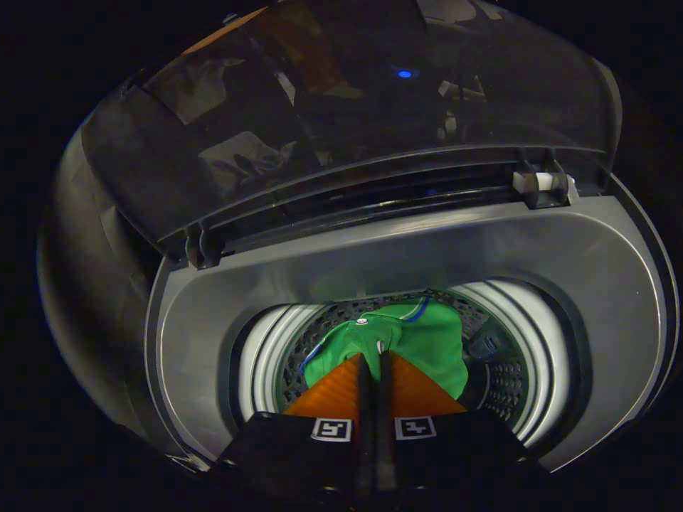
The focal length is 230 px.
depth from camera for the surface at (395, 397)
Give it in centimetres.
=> Its depth is about 8.1 cm.
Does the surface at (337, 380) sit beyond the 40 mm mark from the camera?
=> Yes
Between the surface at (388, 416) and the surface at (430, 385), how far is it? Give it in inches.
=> 1.3 in or so.
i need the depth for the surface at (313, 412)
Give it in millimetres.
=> I'd estimate 73 mm.
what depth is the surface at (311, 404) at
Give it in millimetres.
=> Depth: 80 mm.
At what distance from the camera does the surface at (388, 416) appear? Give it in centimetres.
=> Approximately 6.7 cm.
